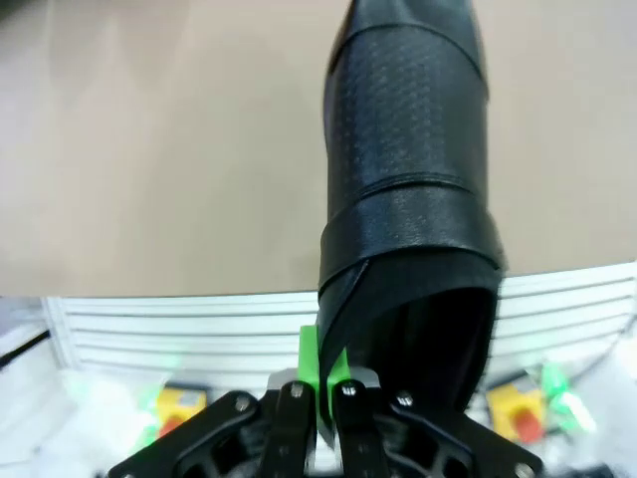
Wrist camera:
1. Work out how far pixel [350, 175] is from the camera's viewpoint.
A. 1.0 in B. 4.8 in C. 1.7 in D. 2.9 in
B. 4.8 in
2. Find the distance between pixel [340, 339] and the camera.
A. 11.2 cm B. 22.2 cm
A. 11.2 cm
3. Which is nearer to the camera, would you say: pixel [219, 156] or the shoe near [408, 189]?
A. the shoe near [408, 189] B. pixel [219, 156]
A. the shoe near [408, 189]
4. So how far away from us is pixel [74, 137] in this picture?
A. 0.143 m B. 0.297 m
B. 0.297 m
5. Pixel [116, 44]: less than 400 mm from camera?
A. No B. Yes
B. Yes
